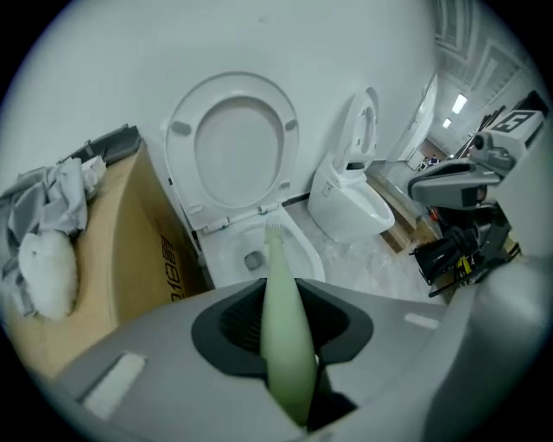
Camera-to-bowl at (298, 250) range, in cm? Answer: about 49.1 centimeters
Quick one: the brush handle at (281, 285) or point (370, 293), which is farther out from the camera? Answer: point (370, 293)
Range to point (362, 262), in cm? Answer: about 89.4 centimeters
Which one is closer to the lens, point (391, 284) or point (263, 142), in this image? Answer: point (263, 142)
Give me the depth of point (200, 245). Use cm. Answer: about 38.3 centimeters
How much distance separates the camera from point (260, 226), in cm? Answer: about 50.8 centimeters
